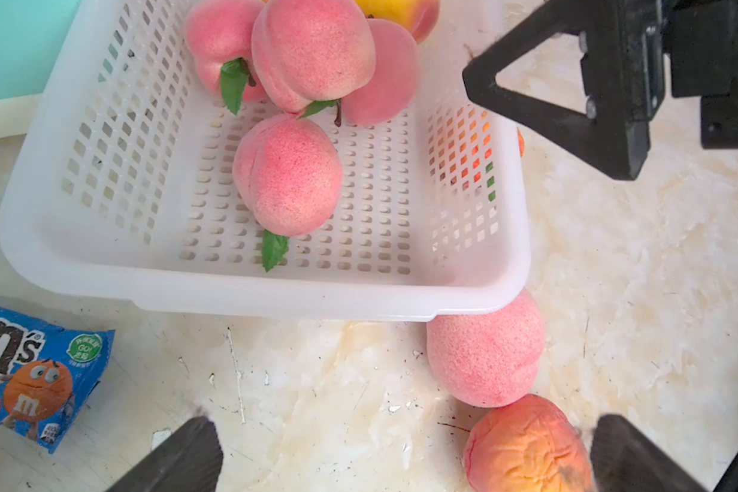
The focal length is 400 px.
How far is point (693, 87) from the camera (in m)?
0.13
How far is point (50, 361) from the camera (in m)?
0.23
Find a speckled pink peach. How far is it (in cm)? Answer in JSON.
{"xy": [286, 163], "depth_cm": 24.5}
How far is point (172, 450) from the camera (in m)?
0.08
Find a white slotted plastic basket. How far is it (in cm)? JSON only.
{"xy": [123, 219], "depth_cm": 24.0}
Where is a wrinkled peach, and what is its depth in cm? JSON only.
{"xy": [526, 453], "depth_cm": 23.5}
